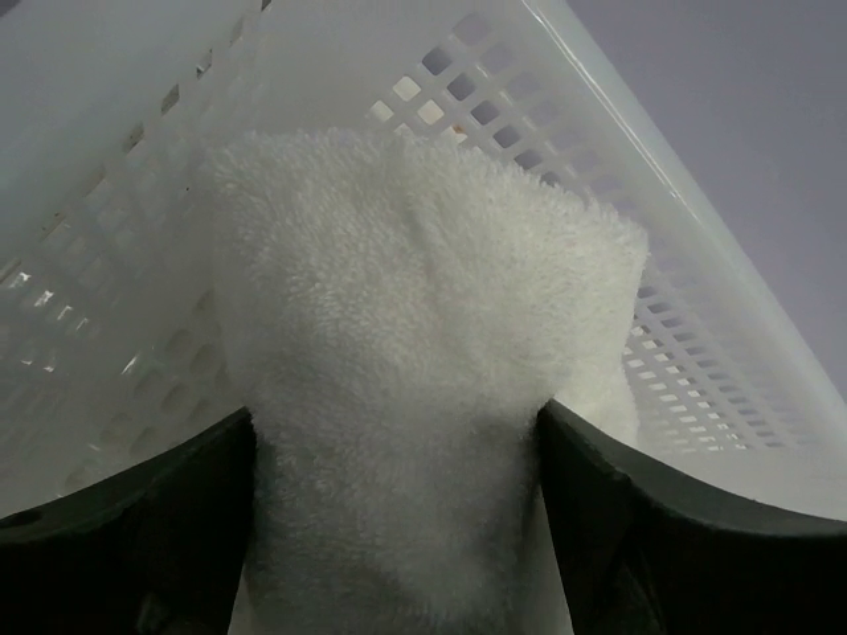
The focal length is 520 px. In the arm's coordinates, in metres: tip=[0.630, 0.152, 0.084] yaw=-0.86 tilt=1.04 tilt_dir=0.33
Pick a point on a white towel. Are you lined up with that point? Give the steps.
White towel: at (413, 290)
Spot straight below the gripper: (403, 406)
Error right in the image ≈ -0.016 m
Error up in the image ≈ 0.029 m
Image right, in the arm's axes = (cos(yaw), sin(yaw)) = (cos(-0.86), sin(-0.86)) = (0.652, -0.758)
Image up, in the arm's axes = (-sin(yaw), cos(yaw)) = (0.758, 0.652)
Move = error right * image right + error up * image up = -0.016 * (0.652, -0.758) + 0.029 * (0.758, 0.652) = (0.012, 0.031) m
New position = tip + move = (0.630, 0.152) + (0.012, 0.031) = (0.642, 0.183) m
Distance to move = sqrt(0.012^2 + 0.031^2) = 0.033 m
Lined up (within 0.02 m)? 0.033 >= 0.02, so no
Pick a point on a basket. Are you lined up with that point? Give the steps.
Basket: at (110, 373)
Spot straight below the gripper: (403, 406)
Error right in the image ≈ -0.072 m
Error up in the image ≈ 0.009 m
Image right, in the arm's axes = (cos(yaw), sin(yaw)) = (cos(-0.86), sin(-0.86)) = (0.652, -0.758)
Image up, in the arm's axes = (-sin(yaw), cos(yaw)) = (0.758, 0.652)
Move = error right * image right + error up * image up = -0.072 * (0.652, -0.758) + 0.009 * (0.758, 0.652) = (-0.040, 0.060) m
New position = tip + move = (0.630, 0.152) + (-0.040, 0.060) = (0.590, 0.212) m
Distance to move = sqrt((-0.040)^2 + 0.060^2) = 0.072 m
Lined up (within 0.02 m)? 0.072 >= 0.02, so no
